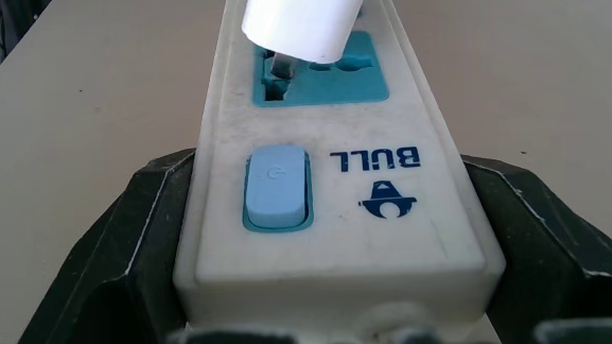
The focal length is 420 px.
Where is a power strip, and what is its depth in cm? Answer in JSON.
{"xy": [397, 251], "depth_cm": 7.1}
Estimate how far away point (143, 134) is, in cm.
15.2
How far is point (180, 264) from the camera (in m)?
0.070
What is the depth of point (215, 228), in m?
0.074
